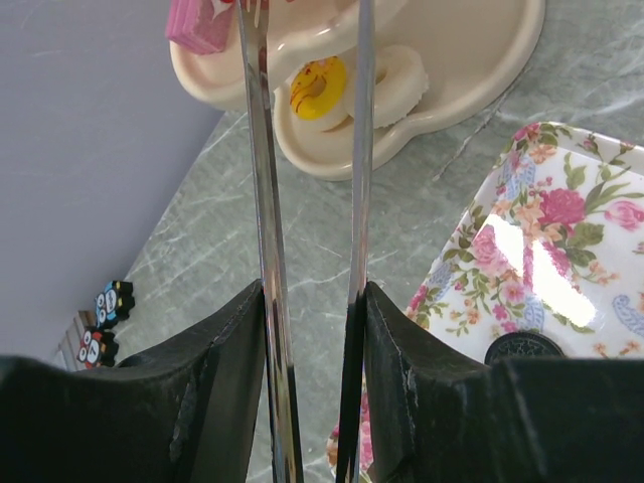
I'd like the distance from the camera to pixel <349, 144>. Answer in metres.
0.350
Is pixel <509, 465> less than 0.01 metres out from the lens?
no
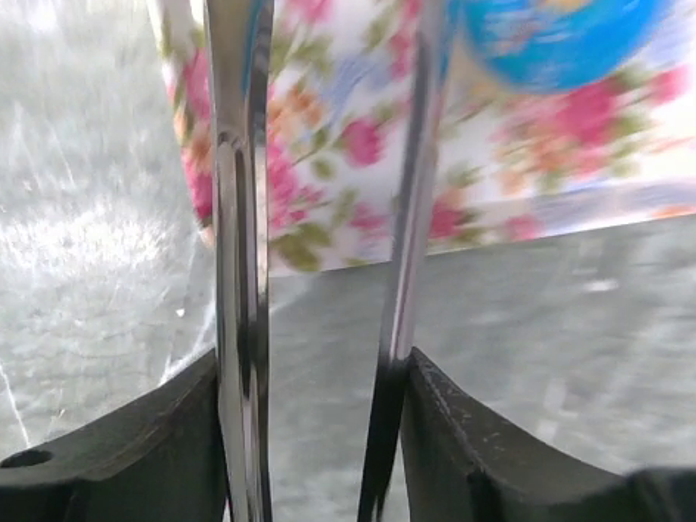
I'd like the distance from the camera to pixel <342, 59>. Answer in metres.
0.185
Is pixel <671, 199> less than 0.1 metres out from the lens?
no
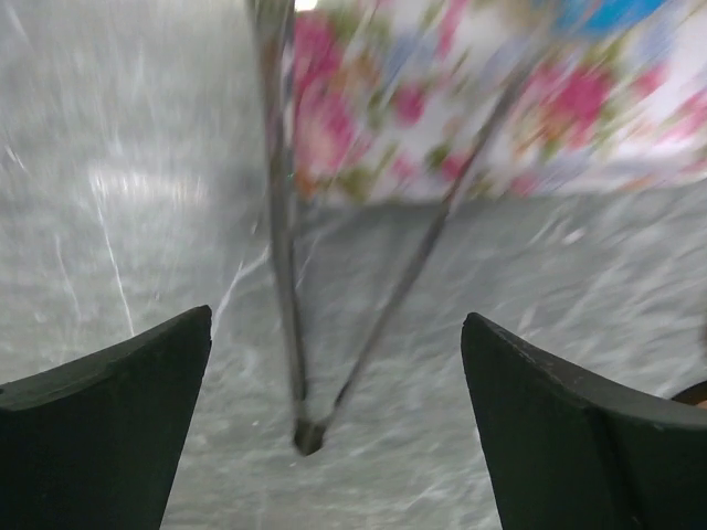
I'd like the distance from the camera to pixel <86, 310>. Answer in metres.
0.212
Is pixel <424, 273> less than 0.32 metres out from the lens?
yes
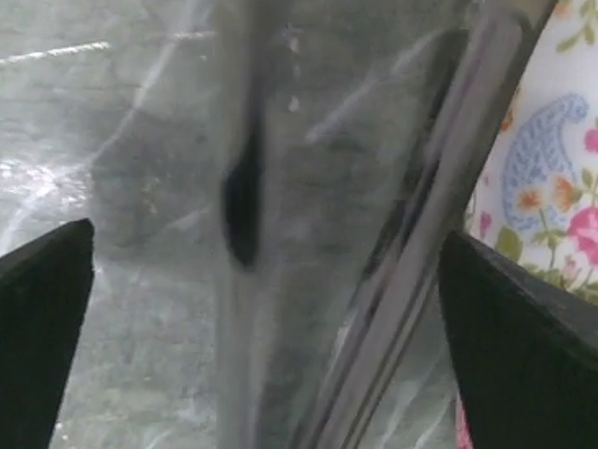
I'd like the distance from the camera to pixel <508, 84>. Answer in metres.
0.170
Is pixel <510, 108> less than 0.3 metres out from the lens?
yes
